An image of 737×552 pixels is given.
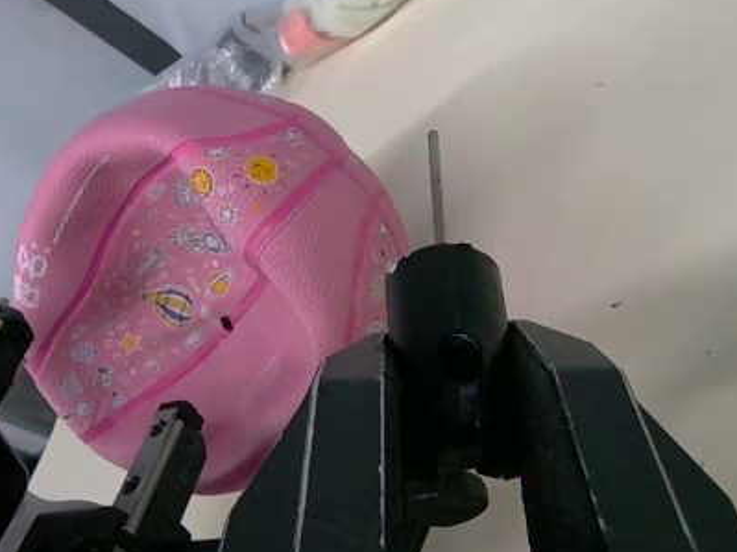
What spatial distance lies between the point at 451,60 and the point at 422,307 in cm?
38.1

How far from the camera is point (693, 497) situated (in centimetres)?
6.4

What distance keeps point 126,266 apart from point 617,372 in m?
0.261

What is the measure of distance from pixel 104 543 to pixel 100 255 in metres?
0.147

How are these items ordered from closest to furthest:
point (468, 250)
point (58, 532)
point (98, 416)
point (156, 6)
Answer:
point (468, 250) < point (58, 532) < point (98, 416) < point (156, 6)

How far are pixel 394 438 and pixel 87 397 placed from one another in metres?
0.283

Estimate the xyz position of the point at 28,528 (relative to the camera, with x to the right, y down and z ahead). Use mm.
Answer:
(-90, 67, 189)

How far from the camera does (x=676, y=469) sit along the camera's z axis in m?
0.066

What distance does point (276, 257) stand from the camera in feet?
0.819

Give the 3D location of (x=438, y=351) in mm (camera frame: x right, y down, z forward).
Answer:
(9, 10, 93)

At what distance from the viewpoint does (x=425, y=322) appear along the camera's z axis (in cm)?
9.6

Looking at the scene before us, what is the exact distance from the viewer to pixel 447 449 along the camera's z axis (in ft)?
0.285

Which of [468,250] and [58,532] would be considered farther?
[58,532]

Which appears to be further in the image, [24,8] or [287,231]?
[24,8]

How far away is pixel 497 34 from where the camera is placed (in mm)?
420

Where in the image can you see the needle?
(436,183)

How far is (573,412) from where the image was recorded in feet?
0.237

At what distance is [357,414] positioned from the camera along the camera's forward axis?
75mm
